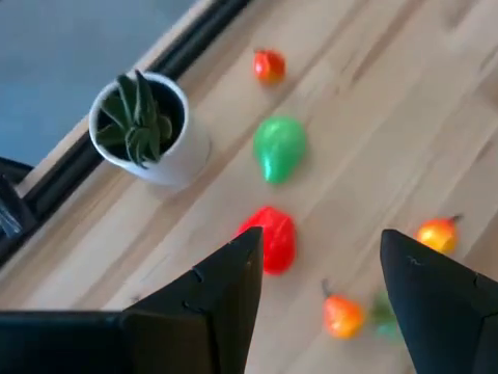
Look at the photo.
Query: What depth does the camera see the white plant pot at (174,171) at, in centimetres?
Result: around 27.5 centimeters
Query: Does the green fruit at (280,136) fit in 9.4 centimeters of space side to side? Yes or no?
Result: yes
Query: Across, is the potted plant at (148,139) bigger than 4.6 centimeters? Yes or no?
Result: yes
